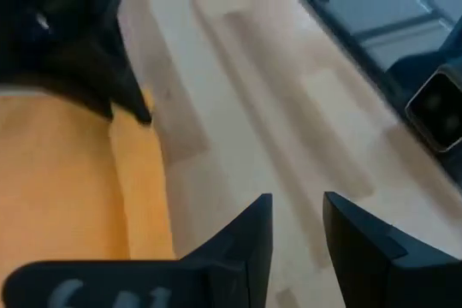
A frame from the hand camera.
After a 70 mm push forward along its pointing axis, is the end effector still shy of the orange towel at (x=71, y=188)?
No.
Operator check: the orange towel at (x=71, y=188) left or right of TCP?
Left.
